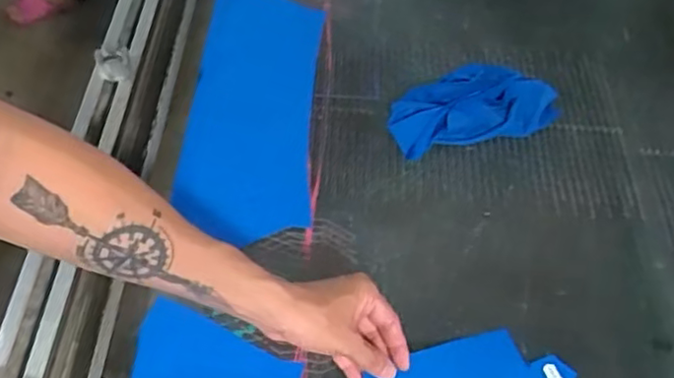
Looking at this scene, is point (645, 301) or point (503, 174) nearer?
point (645, 301)

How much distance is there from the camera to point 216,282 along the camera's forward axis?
1.631 ft

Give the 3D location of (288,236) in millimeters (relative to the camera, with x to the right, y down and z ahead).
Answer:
(-51, 50, 679)

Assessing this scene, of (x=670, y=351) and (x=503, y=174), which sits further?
(x=503, y=174)

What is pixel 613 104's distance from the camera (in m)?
0.780

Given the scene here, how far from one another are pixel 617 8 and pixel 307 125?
448 millimetres

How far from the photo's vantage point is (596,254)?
66.7 cm

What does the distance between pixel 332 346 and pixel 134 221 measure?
0.189 m

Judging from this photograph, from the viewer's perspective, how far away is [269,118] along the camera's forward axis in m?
0.783

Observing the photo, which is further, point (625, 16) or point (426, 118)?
point (625, 16)

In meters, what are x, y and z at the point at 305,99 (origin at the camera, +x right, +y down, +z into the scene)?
(-0.037, -0.107, 0.772)

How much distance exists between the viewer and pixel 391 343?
1.857ft

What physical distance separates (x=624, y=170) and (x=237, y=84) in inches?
18.36

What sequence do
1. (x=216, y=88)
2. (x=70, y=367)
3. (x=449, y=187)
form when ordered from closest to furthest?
1. (x=70, y=367)
2. (x=449, y=187)
3. (x=216, y=88)

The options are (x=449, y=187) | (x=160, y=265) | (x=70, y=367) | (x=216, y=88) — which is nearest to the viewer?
(x=160, y=265)

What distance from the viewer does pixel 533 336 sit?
62.0 cm

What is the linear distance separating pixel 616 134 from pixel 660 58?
0.159 m

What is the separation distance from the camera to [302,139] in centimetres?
75.4

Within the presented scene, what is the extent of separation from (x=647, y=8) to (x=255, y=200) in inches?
22.78

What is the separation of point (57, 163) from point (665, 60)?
743 millimetres

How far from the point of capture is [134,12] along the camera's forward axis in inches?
34.21

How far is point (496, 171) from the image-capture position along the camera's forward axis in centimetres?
72.4

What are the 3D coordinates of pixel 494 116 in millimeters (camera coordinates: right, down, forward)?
(183, -84, 749)
